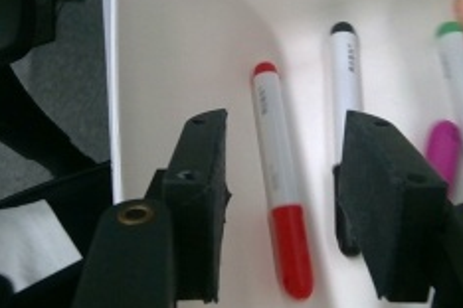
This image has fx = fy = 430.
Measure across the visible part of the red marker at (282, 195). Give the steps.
Actual size ≈ 13.1 cm
Endpoints: (263, 62), (298, 296)
Size in the image = √((298 − 263)² + (296 − 62)²) = 237 px
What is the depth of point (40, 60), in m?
1.22
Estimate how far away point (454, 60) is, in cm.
23.4
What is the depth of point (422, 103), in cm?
23.9
